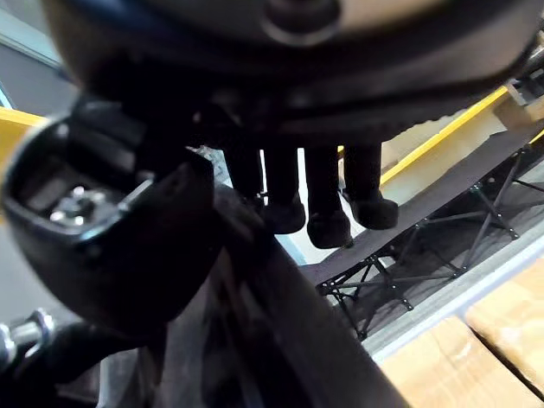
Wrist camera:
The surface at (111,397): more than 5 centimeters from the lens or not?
Yes
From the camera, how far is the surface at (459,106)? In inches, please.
The surface at (459,106) sits about 2.4 inches away.
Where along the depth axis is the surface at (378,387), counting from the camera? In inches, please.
Close to 2.4 inches.
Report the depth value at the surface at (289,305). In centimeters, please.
7.2 centimeters from the camera.
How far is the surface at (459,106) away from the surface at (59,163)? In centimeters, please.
It comes to 9.3 centimeters.
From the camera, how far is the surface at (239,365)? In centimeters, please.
The depth is 6.9 centimeters.
